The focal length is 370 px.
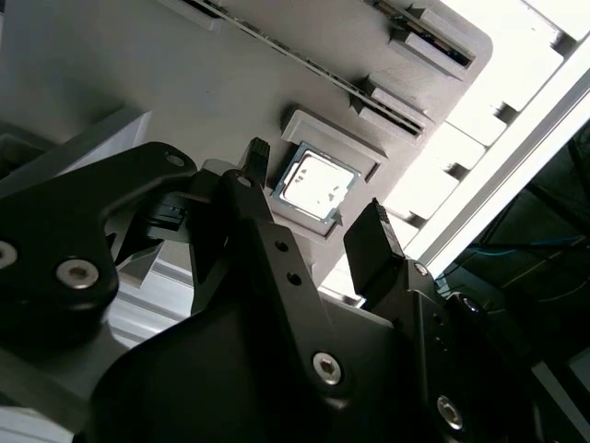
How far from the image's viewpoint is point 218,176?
120 mm

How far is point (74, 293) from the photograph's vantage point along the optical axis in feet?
0.192

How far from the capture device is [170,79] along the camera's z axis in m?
0.187

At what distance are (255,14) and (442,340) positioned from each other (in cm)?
16.1

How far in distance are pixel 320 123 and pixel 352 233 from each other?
0.212ft

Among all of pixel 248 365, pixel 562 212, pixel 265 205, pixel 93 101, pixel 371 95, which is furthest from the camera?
pixel 562 212

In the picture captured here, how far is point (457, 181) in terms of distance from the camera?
22.3cm

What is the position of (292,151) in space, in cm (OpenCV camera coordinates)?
(-0.1, -3.8, 20.4)

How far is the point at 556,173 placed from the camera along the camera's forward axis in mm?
1086

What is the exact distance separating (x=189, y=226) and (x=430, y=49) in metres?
0.128

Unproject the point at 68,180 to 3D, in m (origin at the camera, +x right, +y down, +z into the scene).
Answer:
(-0.050, -0.009, 0.080)

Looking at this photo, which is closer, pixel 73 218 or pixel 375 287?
pixel 73 218

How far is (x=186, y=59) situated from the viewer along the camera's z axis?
0.597 feet

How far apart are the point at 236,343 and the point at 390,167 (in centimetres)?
16.4

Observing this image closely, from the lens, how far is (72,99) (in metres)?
0.192

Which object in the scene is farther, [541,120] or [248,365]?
[541,120]

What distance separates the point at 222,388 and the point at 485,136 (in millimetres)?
206

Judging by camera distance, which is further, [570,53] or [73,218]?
[570,53]

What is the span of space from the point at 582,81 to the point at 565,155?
1.086 metres

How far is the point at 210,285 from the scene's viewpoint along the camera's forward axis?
103 mm

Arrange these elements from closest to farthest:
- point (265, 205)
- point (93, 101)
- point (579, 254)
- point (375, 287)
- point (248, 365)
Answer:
point (248, 365), point (265, 205), point (375, 287), point (93, 101), point (579, 254)

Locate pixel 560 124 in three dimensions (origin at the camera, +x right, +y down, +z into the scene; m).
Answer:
(0.150, -0.054, 0.202)

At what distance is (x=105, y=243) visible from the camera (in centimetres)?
7.0
